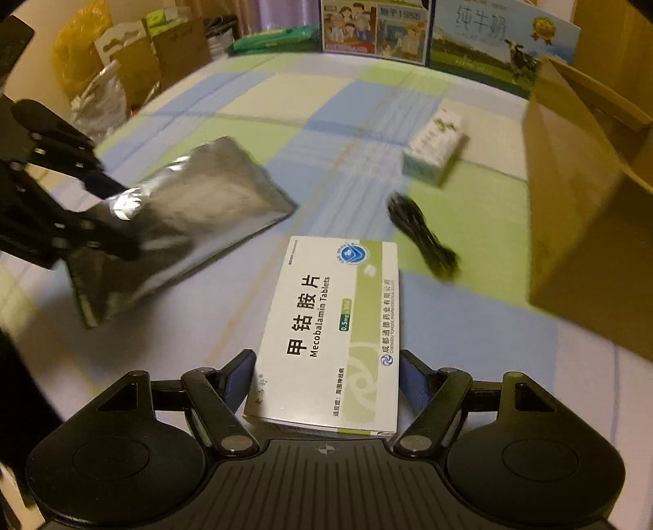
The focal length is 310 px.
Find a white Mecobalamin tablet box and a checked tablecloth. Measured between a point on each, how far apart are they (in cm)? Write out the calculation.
White Mecobalamin tablet box: at (335, 326), depth ≈ 13.5 cm
Checked tablecloth: at (286, 106), depth ≈ 36.5 cm
Offset in the image plane ≈ 26.5 cm
Depth offset = 36.5 − 13.5 = 23.0 cm
Distance = √(offset in the image plane² + depth offset²) = √(26.5² + 23.0²) = 35.1 cm
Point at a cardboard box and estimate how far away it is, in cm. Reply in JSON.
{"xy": [584, 212], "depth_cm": 12.8}
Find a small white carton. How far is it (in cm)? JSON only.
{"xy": [435, 143], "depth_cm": 26.5}
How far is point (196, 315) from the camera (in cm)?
19.6
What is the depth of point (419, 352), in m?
0.179
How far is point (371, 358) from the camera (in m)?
0.125
